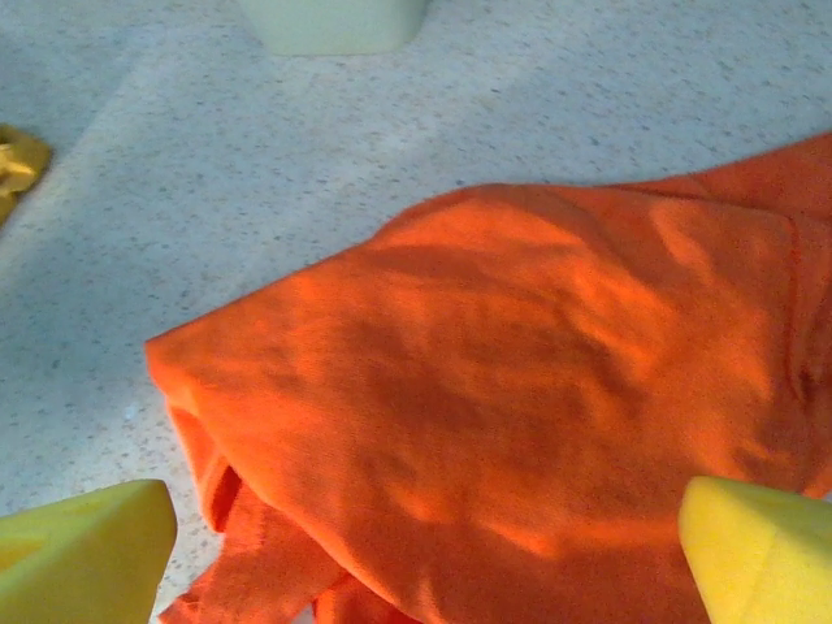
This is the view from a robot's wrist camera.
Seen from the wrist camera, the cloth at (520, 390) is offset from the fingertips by 4 cm to the right.
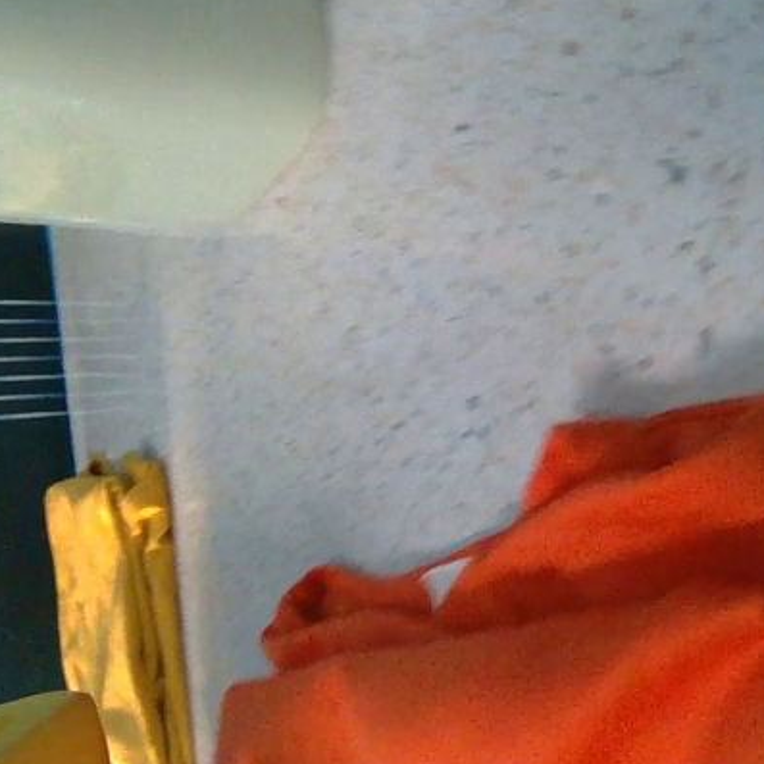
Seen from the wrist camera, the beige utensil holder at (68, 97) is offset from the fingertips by 11 cm to the left.
